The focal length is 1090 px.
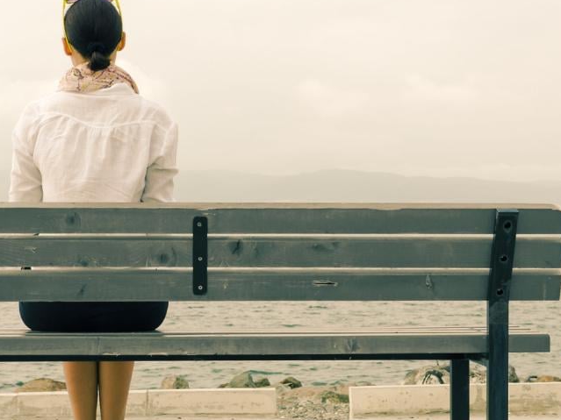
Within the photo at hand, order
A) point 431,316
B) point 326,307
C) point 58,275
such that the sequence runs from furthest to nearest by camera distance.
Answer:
point 326,307 → point 431,316 → point 58,275

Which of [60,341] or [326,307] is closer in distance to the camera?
[60,341]

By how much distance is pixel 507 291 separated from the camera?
4325 millimetres

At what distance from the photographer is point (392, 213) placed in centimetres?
420

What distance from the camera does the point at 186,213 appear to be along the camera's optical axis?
4.12m

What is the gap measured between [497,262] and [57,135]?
1.93 meters

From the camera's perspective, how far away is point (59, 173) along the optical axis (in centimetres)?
467

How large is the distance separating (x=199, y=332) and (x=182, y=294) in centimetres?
28

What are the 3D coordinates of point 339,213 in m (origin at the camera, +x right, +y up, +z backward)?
(0.22, -0.01, -4.19)

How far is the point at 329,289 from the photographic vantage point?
422 cm

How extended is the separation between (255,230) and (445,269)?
78 cm

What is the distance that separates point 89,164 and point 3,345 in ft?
3.09

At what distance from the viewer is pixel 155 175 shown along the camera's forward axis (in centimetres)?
478

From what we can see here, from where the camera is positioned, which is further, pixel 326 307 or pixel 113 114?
pixel 326 307

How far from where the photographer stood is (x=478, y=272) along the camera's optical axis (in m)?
4.33

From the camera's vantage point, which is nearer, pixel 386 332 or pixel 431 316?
pixel 386 332

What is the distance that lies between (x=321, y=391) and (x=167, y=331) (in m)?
5.84

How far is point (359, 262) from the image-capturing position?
422cm

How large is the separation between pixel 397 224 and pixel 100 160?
4.37 ft

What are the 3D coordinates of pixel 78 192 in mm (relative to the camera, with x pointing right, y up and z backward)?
(-868, 76, -4657)

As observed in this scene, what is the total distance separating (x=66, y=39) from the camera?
4993 mm

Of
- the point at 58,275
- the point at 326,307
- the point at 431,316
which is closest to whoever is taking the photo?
the point at 58,275

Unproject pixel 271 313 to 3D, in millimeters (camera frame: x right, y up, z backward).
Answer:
(-395, -4681, -49186)
